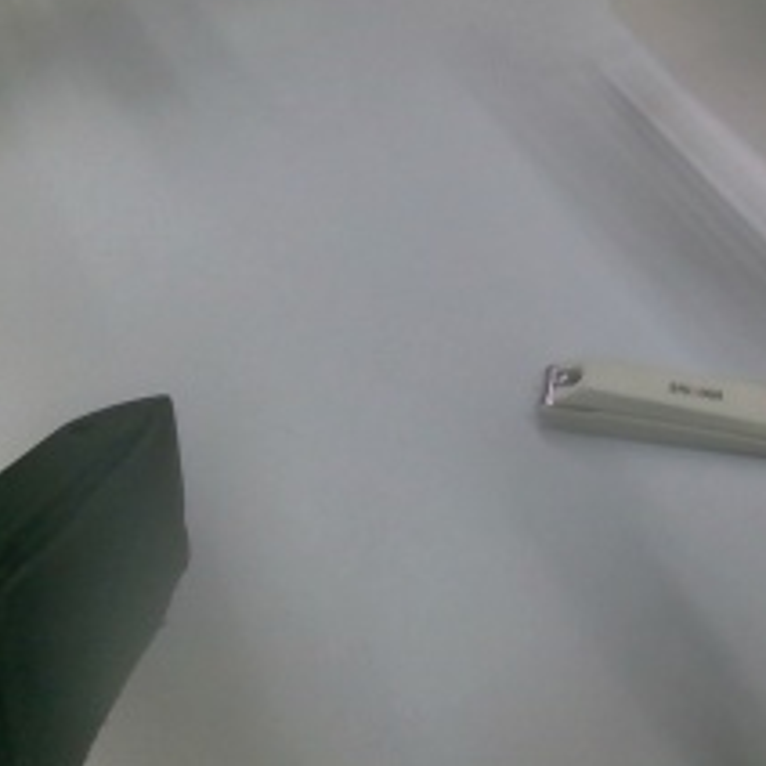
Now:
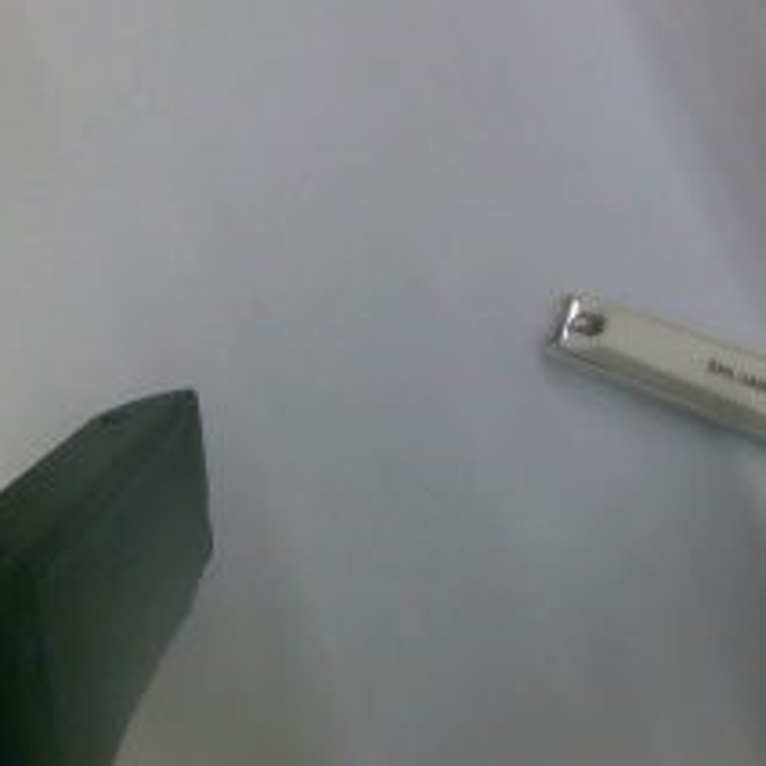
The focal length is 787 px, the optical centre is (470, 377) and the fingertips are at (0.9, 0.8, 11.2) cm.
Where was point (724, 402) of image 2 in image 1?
[687, 413]
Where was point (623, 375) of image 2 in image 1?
[603, 412]
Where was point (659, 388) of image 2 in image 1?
[634, 416]
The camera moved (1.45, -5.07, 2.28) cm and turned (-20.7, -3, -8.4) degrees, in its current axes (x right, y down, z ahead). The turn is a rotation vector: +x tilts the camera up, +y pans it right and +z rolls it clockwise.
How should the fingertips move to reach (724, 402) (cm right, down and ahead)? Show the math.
In image 1: (687, 413)
Lens distortion: small
Corrected for the turn = (687, 413) rotated by (20.7, 3, 8.4) degrees = (756, 157)
Shift in y = 157 − 402 = -245 px
Pixels from centre = 157 − 377 = -220 px
Depth = (focal length × move down − pixels from centre × move ahead) ÷ shift = (787 × (-5.07) − (-220) × 2.28) ÷ (-245) = (-3990.09 − (-501.6)) ÷ (-245) = -3488.49 ÷ (-245) = 14.2 cm
Right of the camera = (x − centre x) × depth ÷ focal length = (724 − 470) × 14.2 ÷ 787 = 4.6 cm
Down from the camera = (y − centre y) × depth ÷ focal length = (402 − 377) × 14.2 ÷ 787 = 0.5 cm
Offset = (right, down, depth) − fingertips = (4.6, 0.5, 14.2) − (0.9, 0.8, 11.2) = (3.7, -0.3, 3.0) cm
Between the fingers? no
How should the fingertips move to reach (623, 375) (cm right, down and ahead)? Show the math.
In image 1: (603, 412)
Lens distortion: small
Corrected for the turn = (603, 412) rotated by (20.7, 3, 8.4) degrees = (668, 143)
Shift in y = 143 − 375 = -232 px
Pixels from centre = 143 − 377 = -234 px
Depth = (focal length × move down − pixels from centre × move ahead) ÷ shift = (787 × (-5.07) − (-234) × 2.28) ÷ (-232) = (-3990.09 − (-533.52)) ÷ (-232) = -3456.57 ÷ (-232) = 14.9 cm
Right of the camera = (x − centre x) × depth ÷ focal length = (623 − 470) × 14.9 ÷ 787 = 2.9 cm
Down from the camera = (y − centre y) × depth ÷ focal length = (375 − 377) × 14.9 ÷ 787 = 0.0 cm
Offset = (right, down, depth) − fingertips = (2.9, 0.0, 14.9) − (0.9, 0.8, 11.2) = (2.0, -0.8, 3.7) cm
Between the fingers? no
